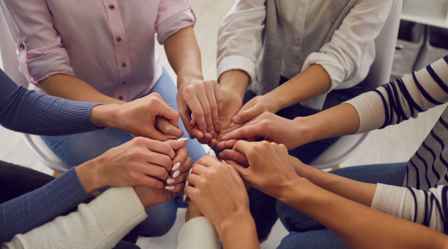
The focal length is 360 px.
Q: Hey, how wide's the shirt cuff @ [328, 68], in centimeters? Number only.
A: 9.1
